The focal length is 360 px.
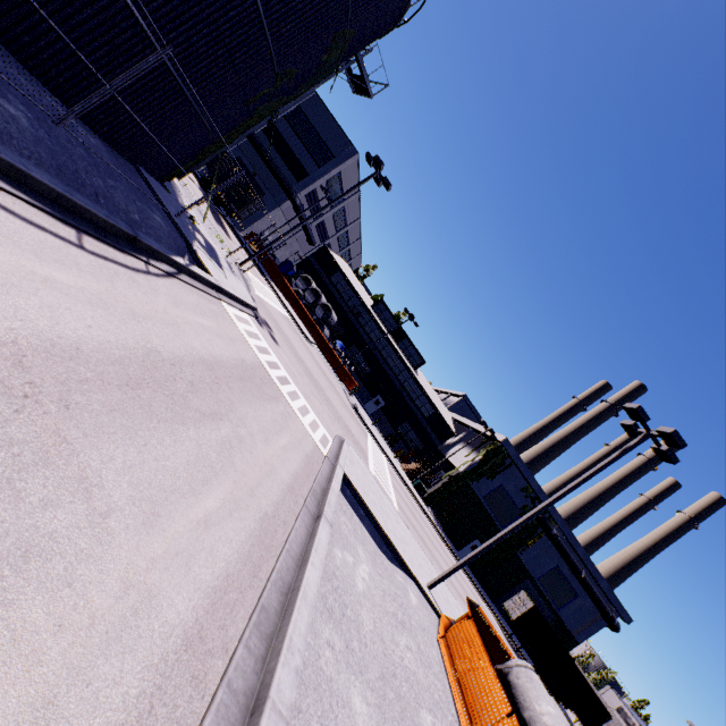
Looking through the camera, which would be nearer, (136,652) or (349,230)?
(136,652)

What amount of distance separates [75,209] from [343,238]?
54554 mm

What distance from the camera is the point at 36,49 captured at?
8.58 meters

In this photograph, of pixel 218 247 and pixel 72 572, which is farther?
pixel 218 247

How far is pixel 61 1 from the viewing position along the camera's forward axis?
8211mm

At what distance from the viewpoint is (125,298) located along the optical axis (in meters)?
6.37

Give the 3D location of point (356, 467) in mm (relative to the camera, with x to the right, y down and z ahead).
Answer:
(-257, 4316, 14930)

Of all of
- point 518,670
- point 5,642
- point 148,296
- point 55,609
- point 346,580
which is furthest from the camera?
point 518,670

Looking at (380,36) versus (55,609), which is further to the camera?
(380,36)

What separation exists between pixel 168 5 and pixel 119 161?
444 centimetres

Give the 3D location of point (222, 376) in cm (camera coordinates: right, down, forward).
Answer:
(-323, 30, 836)

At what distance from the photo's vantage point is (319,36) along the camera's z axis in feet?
41.5

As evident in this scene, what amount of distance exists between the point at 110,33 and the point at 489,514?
41912 mm

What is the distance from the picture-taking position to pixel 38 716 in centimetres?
214

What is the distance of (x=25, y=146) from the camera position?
6512mm

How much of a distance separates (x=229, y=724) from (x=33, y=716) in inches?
64.6

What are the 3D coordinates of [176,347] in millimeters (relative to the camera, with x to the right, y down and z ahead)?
(-3615, -297, 7031)

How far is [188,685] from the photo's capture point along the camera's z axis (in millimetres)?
3088

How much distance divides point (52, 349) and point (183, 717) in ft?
12.4

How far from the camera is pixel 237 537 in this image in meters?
5.03

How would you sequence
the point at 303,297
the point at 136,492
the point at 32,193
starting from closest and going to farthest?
1. the point at 136,492
2. the point at 32,193
3. the point at 303,297

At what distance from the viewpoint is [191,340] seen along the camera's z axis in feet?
26.0

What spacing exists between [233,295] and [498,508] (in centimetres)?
3520
